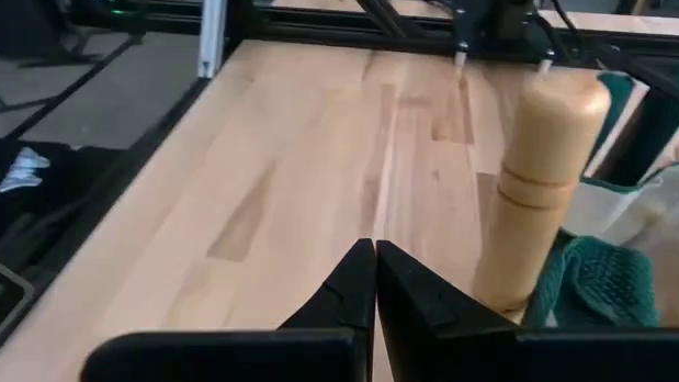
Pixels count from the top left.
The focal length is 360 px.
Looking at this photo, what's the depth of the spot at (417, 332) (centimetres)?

~6.5 centimeters

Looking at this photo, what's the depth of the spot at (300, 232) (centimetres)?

~29.2 centimeters

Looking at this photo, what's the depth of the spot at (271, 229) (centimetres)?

~29.3 centimeters

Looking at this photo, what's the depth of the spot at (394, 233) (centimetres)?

~28.9 centimeters

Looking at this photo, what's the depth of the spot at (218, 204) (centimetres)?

~31.2 centimeters

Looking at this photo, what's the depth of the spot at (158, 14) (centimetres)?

~54.0 centimeters

